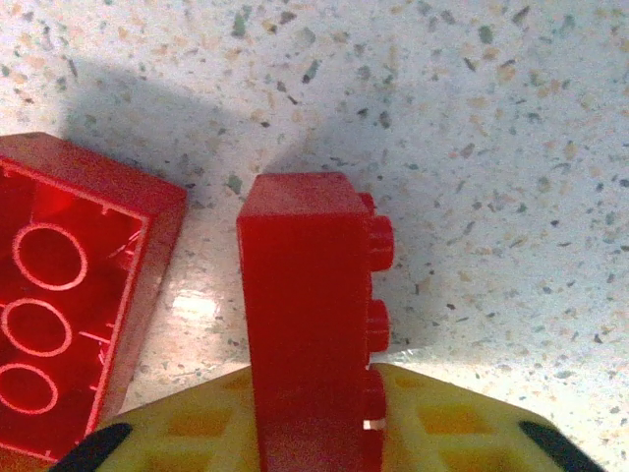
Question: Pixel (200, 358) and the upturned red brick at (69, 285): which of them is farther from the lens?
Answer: Pixel (200, 358).

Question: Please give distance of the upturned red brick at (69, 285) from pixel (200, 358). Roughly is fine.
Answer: Roughly 4 centimetres.

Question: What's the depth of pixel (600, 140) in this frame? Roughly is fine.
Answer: Roughly 8 centimetres.

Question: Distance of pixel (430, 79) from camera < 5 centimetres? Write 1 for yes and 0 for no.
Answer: 0

